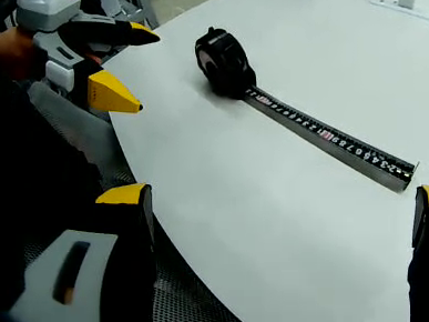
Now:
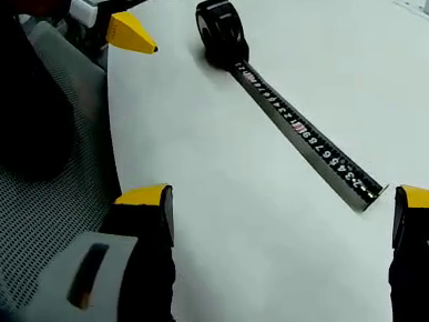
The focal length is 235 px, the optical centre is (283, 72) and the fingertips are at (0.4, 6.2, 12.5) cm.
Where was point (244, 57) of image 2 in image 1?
[252, 82]
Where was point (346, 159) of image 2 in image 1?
[376, 151]
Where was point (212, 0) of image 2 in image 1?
[210, 34]
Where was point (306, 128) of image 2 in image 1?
[333, 134]
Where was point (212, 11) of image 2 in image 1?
[214, 45]
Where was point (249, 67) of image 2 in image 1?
[260, 91]
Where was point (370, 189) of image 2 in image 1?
[405, 170]
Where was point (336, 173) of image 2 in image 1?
[372, 165]
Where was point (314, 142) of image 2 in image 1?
[344, 144]
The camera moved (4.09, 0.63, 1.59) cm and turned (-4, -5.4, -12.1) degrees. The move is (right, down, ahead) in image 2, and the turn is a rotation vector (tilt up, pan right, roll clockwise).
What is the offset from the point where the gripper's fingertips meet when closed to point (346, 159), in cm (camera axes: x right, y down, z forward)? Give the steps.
In image 1: (376, 151)
Lens distortion: too large to triangulate
Depth ≈ 20.1 cm
Right of the camera ≈ 5.7 cm
Down from the camera ≈ 8.0 cm
From the fingertips = (right, down, depth) - fingertips = (5.7, 8.0, 20.1) - (0.4, 6.2, 12.5) = (5.3, 1.8, 7.6) cm
If I closed now, would that point be between the fingertips? no
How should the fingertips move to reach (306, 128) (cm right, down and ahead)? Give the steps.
In image 1: (333, 134)
Lens distortion: small
With the camera's turn undone = (333, 134) rotated by (4, 5.4, 12.1) degrees = (343, 129)
Parallax in x = 343 - 306 = 37 px
Pixels from centre = 343 - 283 = 60 px
Depth = (focal length * move right - pixels from centre * move ahead) / parallax = (235 * 4.09 - 60 * 1.59) / 37 = (961.15 - 95.4) / 37 = 865.75 / 37 = 23.4 cm
Right of the camera = (x - centre x) * depth / focal length = (306 - 283) * 23.4 / 235 = 2.3 cm
Down from the camera = (y - centre y) * depth / focal length = (128 - 72) * 23.4 / 235 = 5.6 cm
From the fingertips = (right, down, depth) - fingertips = (2.3, 5.6, 23.4) - (0.4, 6.2, 12.5) = (1.9, -0.6, 10.9) cm
If I closed now, would that point be between the fingertips? no
